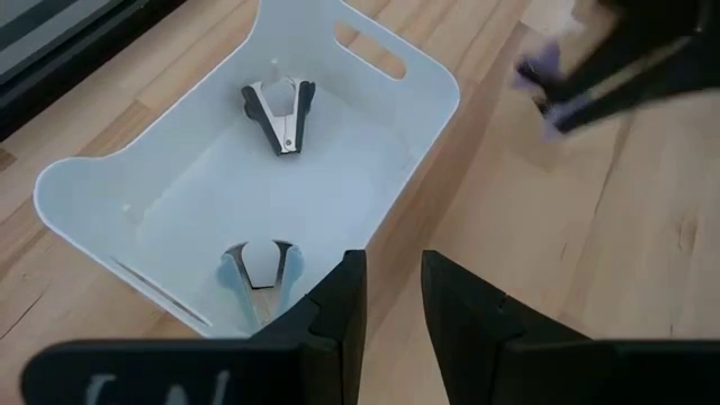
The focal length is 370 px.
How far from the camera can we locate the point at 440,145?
0.303 metres

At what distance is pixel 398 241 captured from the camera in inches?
10.48

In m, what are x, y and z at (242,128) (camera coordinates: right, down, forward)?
(-0.089, -0.057, 0.268)

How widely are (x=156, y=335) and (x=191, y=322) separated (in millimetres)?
82

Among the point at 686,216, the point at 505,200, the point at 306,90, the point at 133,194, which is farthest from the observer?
the point at 686,216

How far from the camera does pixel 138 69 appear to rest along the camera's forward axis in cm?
27.4

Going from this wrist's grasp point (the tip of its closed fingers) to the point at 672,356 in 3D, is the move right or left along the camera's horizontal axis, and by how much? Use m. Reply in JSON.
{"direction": "right", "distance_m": 0.020}

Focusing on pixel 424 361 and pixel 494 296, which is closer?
pixel 494 296

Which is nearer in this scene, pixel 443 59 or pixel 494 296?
pixel 494 296

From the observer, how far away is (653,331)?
279 mm

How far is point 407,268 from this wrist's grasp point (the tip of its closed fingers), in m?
0.154

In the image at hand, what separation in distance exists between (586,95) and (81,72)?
324 mm

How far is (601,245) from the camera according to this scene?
0.298 metres

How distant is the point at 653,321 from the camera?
28.2 cm

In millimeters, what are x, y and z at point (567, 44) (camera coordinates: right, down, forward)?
(214, -169, 378)

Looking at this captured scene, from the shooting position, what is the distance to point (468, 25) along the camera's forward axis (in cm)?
36.0

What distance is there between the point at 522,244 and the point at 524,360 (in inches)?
10.03

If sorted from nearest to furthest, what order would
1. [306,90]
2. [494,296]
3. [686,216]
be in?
[494,296] < [306,90] < [686,216]

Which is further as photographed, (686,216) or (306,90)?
(686,216)

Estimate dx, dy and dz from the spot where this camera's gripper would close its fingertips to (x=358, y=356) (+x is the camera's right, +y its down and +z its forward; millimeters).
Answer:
(-11, 16, -25)

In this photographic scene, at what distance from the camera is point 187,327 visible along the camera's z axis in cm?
22.0

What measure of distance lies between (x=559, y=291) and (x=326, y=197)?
19.1cm

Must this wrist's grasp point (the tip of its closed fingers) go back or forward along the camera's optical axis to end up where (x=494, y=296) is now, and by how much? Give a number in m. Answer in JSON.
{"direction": "back", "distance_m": 0.035}

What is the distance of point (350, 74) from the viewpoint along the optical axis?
0.870ft

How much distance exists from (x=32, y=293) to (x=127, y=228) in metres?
0.063

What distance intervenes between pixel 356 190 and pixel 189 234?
4.59 inches

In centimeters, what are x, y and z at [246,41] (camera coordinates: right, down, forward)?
(-7.5, -10.6, 23.2)
